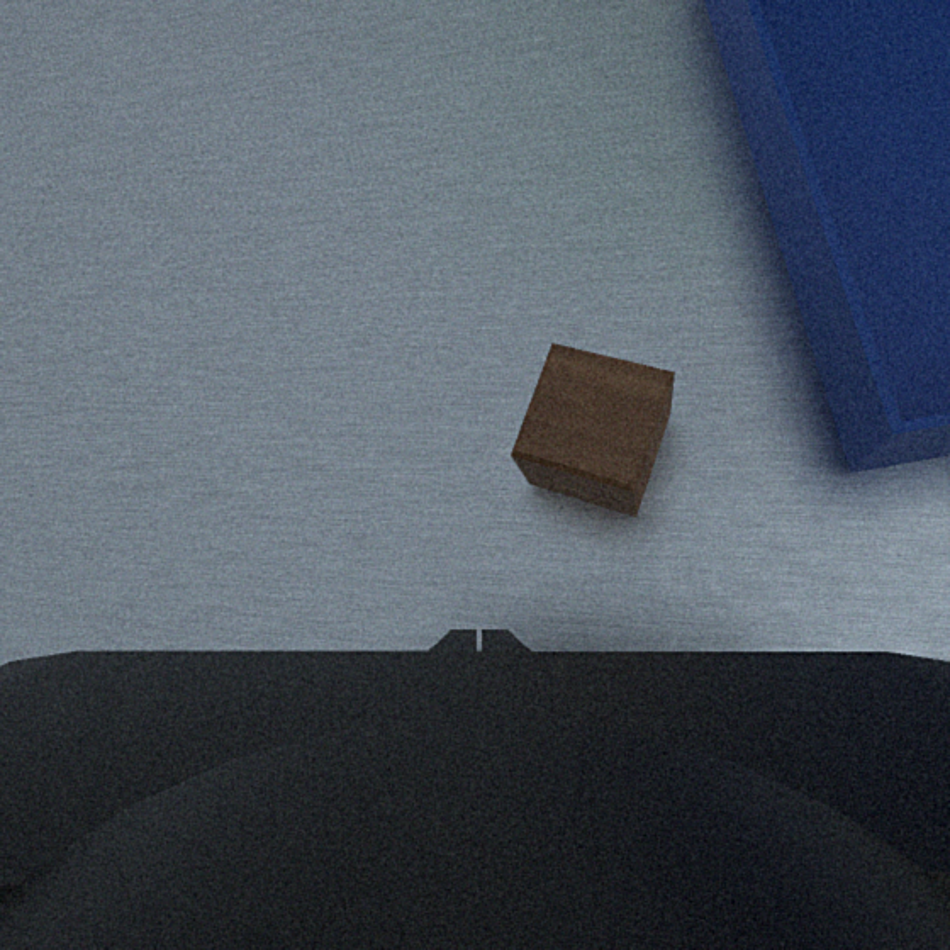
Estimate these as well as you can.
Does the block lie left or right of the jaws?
With respect to the fingers, the block is located on the right.

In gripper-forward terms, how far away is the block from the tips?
The approach-axis offset between the TCP and the block is 23 mm.

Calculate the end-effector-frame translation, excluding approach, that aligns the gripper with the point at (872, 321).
Getting the TCP in line with the point at (872, 321) takes 113 mm to the right and 78 mm up.

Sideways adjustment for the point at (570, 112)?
For the fingers to line up with the point at (570, 112), the hand should shift 33 mm to the right.

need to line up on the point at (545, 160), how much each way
To aim the arm at the point at (545, 160), jog it 23 mm to the right and 142 mm up.

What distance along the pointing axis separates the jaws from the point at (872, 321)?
The approach-axis offset between the TCP and the point at (872, 321) is 46 mm.

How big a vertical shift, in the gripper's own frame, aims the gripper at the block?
Viewed through the wrist-mounted camera, the block is displaced vertically from the gripper's boresight by 48 mm up.

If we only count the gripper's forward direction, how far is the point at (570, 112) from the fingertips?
The axial distance from the jaws to the point at (570, 112) is 99 mm.

